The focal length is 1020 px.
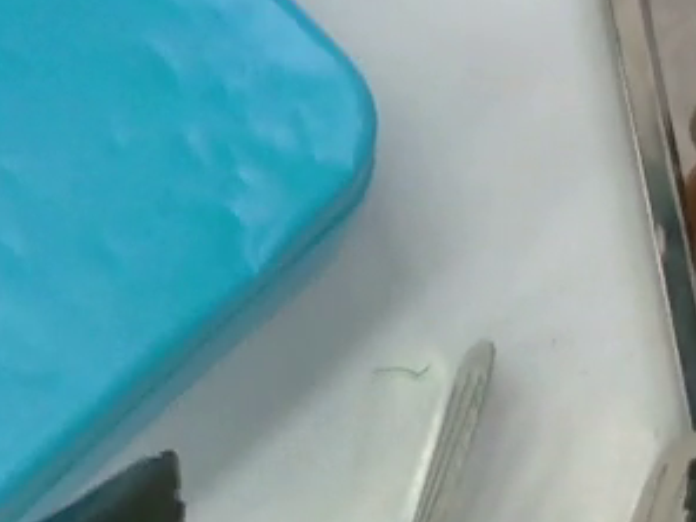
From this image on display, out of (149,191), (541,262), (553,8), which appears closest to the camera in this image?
(149,191)

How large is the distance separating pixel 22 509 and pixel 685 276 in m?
0.207

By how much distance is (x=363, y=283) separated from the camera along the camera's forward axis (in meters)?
0.310

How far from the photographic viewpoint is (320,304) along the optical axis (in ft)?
1.004

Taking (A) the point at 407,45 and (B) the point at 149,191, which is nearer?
(B) the point at 149,191

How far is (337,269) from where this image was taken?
31.0 cm

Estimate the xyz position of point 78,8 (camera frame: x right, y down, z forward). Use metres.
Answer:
(-0.061, -0.058, 0.248)

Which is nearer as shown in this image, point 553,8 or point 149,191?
point 149,191

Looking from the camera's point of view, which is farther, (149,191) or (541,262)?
(541,262)

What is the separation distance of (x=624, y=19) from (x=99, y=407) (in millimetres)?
214

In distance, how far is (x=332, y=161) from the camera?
9.58 inches

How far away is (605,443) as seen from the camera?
1.011 ft

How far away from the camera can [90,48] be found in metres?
0.246

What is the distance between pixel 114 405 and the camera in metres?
0.226

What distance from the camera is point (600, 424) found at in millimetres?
310

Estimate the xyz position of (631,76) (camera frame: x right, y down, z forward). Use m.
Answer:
(0.093, -0.060, 0.333)

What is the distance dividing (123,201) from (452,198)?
118mm

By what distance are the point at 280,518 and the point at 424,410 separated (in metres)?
0.053

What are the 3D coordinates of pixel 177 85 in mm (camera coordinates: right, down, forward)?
(-39, -40, 245)

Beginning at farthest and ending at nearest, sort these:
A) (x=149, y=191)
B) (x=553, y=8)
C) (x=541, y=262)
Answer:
(x=553, y=8), (x=541, y=262), (x=149, y=191)

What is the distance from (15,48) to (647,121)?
0.192 m

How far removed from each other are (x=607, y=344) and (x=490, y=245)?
4.9 cm

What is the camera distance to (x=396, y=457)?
29.8 cm
